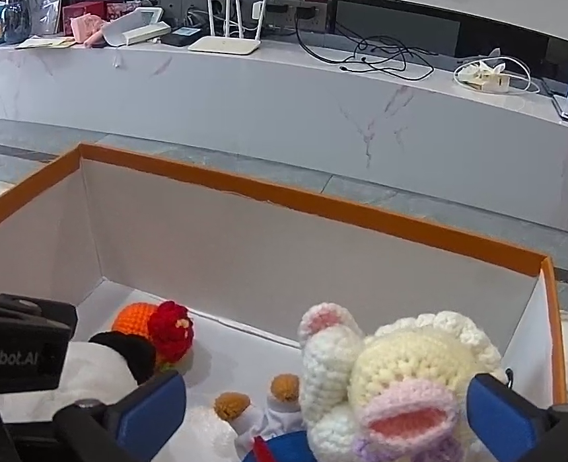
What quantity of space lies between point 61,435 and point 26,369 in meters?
0.042

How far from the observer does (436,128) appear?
4.052 feet

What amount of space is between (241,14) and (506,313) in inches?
55.53

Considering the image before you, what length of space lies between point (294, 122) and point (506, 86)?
1.980 ft

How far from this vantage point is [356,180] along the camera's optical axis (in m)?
1.393

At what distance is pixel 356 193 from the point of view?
134.3 centimetres

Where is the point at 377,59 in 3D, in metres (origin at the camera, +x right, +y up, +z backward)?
(0.261, 0.496, -1.355)

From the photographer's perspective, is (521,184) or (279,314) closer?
(279,314)

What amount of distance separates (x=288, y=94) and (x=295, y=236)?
111.9 centimetres

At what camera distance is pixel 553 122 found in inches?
43.70

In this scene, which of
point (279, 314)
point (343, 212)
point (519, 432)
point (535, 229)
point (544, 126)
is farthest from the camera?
point (535, 229)

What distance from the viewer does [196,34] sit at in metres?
1.465

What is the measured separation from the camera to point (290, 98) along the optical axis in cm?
133.4

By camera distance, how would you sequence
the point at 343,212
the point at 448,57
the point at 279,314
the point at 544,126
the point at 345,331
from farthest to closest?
the point at 448,57
the point at 544,126
the point at 279,314
the point at 343,212
the point at 345,331

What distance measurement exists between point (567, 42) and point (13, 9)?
1.913m

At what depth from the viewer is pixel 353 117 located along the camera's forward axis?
4.270 feet

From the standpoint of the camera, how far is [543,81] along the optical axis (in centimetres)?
130.3

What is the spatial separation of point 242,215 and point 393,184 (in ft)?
3.720

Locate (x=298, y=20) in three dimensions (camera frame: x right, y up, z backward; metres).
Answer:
(0.034, 0.647, -1.429)

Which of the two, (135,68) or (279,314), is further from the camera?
(135,68)

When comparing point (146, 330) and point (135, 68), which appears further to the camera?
point (135, 68)

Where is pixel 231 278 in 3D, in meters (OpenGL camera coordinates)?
(-0.033, -0.030, -0.311)

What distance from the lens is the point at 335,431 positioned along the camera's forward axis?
182 mm
